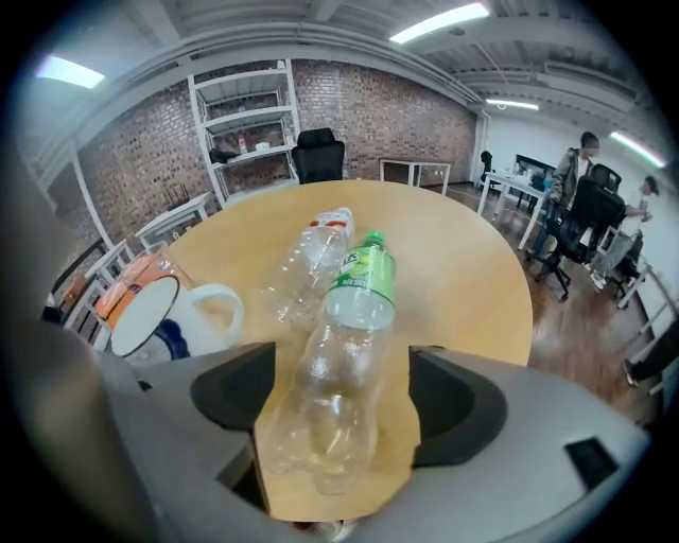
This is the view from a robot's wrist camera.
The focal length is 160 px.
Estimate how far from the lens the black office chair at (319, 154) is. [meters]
1.318 m
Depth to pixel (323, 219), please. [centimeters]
21.6 cm
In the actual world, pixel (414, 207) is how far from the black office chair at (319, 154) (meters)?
1.335 m
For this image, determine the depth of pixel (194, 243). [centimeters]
37.8 cm
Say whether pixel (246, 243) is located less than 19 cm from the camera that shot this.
No
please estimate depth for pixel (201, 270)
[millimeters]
262 mm
